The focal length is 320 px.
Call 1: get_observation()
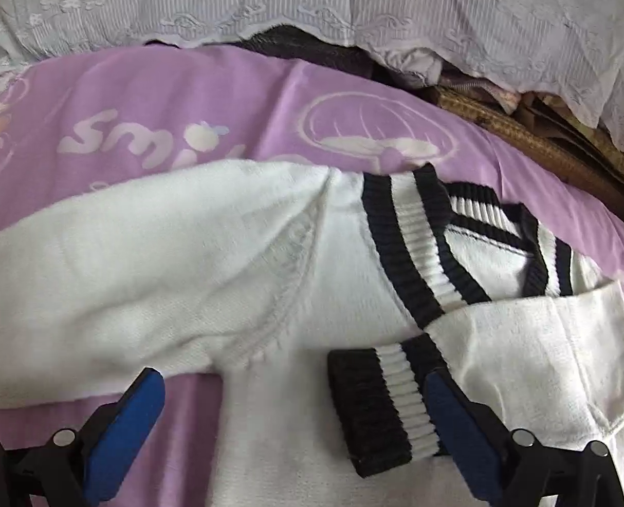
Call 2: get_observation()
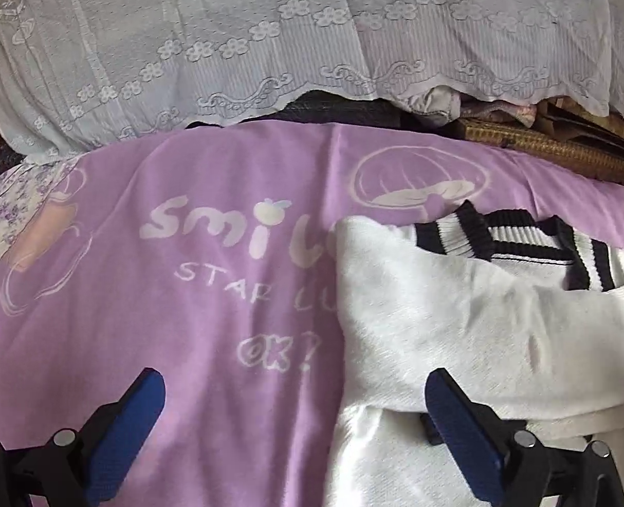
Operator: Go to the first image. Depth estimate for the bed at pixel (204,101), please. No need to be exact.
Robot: 272 mm
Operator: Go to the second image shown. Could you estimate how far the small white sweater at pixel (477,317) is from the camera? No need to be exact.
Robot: 194 mm
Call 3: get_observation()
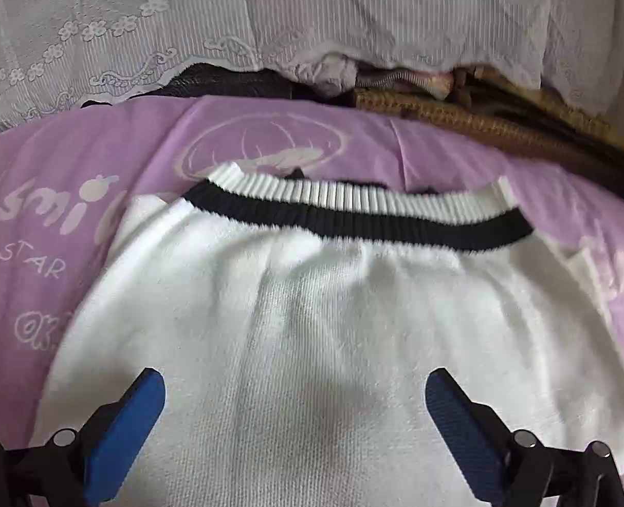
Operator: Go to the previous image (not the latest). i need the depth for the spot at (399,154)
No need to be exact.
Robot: 362 mm
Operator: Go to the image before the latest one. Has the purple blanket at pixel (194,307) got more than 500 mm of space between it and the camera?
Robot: No
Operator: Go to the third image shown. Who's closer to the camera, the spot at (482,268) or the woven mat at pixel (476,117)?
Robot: The spot at (482,268)
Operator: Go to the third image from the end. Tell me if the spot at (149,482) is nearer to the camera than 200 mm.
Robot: Yes
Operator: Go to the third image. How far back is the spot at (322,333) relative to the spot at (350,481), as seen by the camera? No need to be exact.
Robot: 49 mm
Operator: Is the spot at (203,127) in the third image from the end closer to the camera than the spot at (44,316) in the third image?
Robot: No
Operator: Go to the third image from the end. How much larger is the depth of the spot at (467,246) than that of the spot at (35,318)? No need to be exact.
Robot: 105 mm
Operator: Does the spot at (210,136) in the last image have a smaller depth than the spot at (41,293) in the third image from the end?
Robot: No
